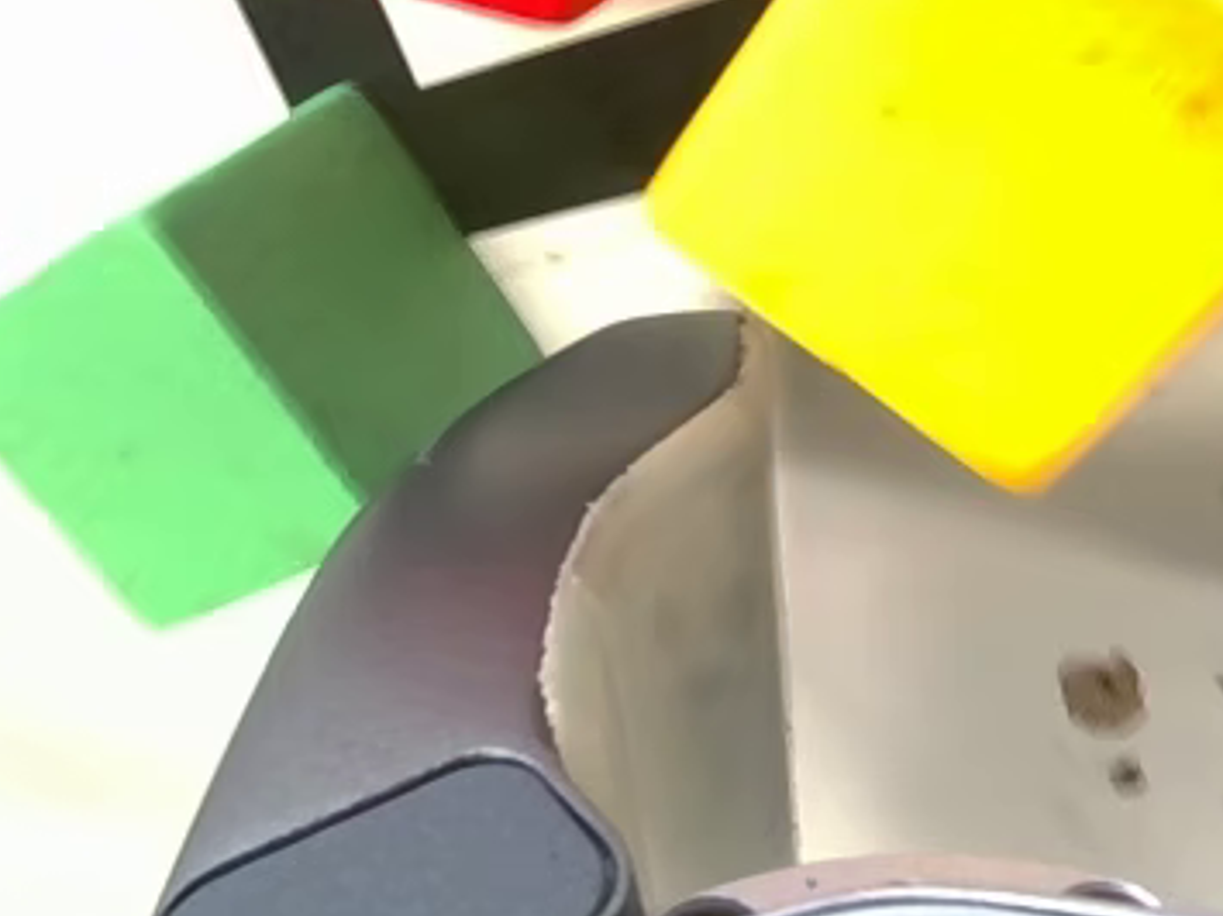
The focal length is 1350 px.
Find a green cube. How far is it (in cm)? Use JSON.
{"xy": [239, 356], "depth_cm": 12.9}
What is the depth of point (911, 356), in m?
0.108
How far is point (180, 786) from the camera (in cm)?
23.7
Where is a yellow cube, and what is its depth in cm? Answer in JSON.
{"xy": [1045, 98], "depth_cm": 9.4}
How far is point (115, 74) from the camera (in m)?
0.162
